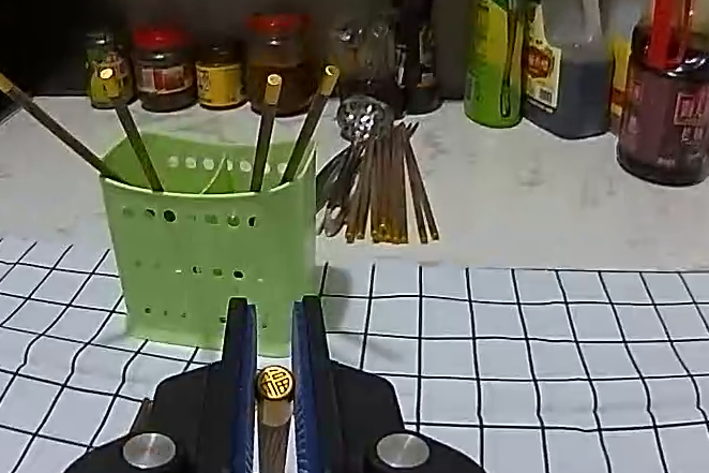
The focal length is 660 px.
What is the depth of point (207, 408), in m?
0.089
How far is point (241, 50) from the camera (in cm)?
92.5
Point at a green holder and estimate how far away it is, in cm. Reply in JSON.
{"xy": [210, 252], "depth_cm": 43.5}
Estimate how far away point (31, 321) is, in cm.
49.5
